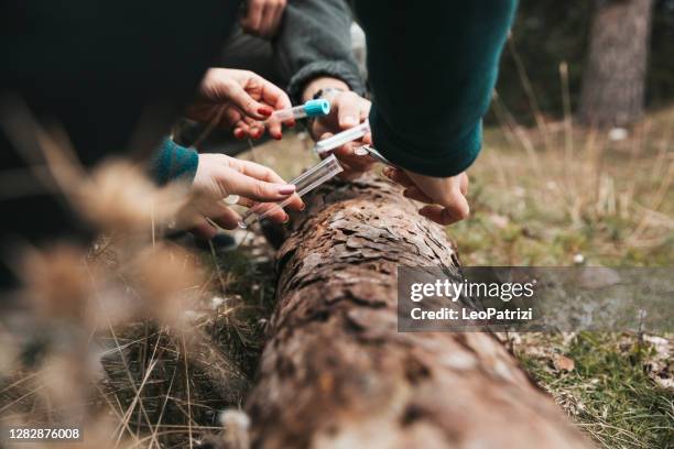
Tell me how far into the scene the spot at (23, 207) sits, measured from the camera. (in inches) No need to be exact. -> Its depth is about 22 inches.
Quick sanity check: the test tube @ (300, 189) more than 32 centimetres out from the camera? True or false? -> true
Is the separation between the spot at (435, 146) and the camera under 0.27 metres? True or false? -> false
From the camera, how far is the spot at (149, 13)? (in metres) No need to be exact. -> Its depth is about 0.55 metres.
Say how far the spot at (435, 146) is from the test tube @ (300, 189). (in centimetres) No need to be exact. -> I get 21 centimetres.
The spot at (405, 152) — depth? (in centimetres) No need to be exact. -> It's roughly 59 centimetres from the lens.
